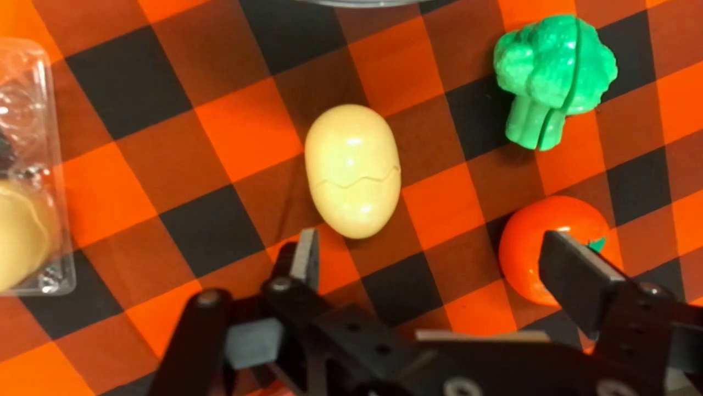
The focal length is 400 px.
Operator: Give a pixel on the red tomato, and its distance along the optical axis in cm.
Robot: <519, 253>, 21 centimetres
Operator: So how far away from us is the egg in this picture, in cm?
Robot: That's 17 centimetres.
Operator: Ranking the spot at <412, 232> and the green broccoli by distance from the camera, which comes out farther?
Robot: It's the spot at <412, 232>.
